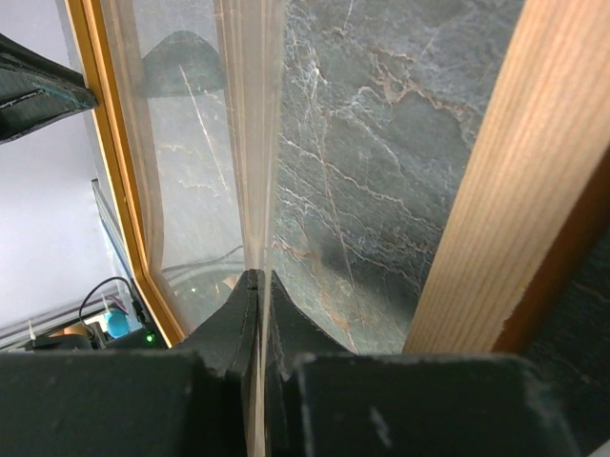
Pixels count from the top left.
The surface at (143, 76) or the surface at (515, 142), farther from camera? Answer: the surface at (143, 76)
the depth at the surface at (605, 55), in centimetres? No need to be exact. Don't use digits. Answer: six centimetres
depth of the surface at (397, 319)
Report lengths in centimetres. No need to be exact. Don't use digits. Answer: twelve centimetres
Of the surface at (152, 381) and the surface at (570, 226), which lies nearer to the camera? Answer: the surface at (152, 381)
